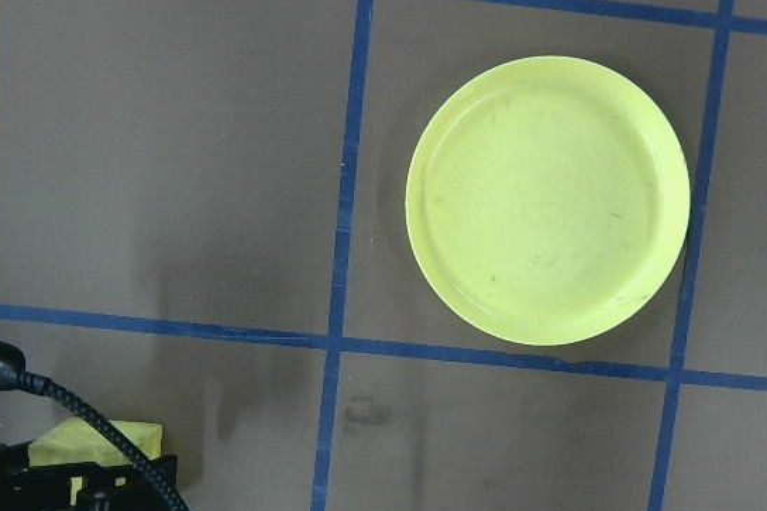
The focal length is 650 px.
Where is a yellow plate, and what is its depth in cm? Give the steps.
Position in the image: (549, 178)
Opposite edges: (547, 57), (547, 345)
Apparent size = 345 - 57 = 288 px
True size ≈ 18.6 cm
Depth = focal length · true size / apparent size = 650 · 18.6 / 288 = 42.0 cm
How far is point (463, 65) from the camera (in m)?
0.427
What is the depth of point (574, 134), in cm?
43.1
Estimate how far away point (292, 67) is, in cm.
42.3
